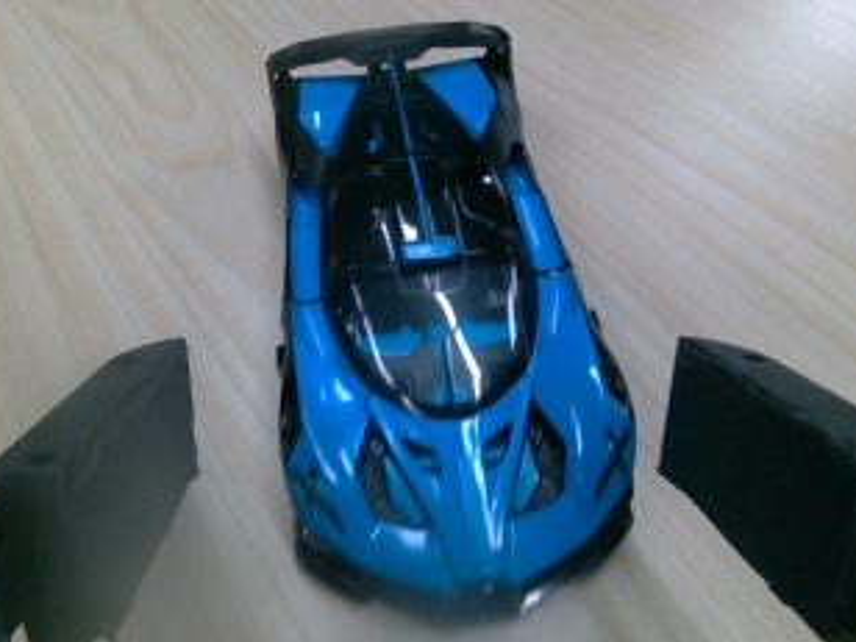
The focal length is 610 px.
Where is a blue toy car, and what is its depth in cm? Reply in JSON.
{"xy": [459, 437], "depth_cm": 11.2}
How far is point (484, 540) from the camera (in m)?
0.106
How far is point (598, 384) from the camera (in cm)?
11.7
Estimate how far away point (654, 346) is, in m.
0.146
